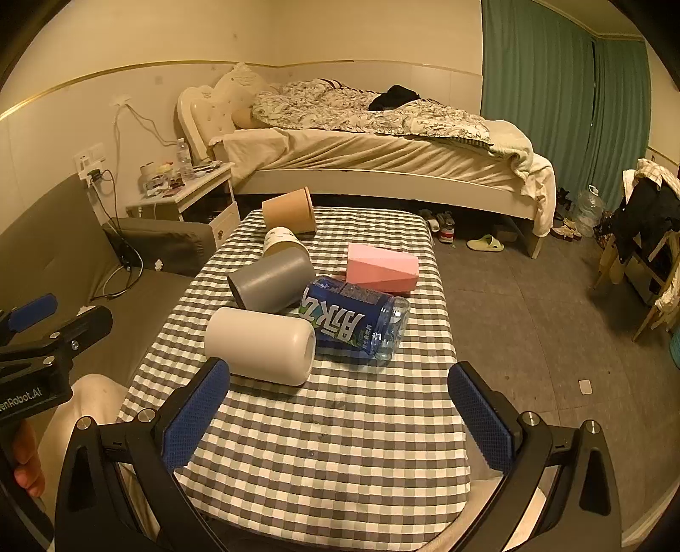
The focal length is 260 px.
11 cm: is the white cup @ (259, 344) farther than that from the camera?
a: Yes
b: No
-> a
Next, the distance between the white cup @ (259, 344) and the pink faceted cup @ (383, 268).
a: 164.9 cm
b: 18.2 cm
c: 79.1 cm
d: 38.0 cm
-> b
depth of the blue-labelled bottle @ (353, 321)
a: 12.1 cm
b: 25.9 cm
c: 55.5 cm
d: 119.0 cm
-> b
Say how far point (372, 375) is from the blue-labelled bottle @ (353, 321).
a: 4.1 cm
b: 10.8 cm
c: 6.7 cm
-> c
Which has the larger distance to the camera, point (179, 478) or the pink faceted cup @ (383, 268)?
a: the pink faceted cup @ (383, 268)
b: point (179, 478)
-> a
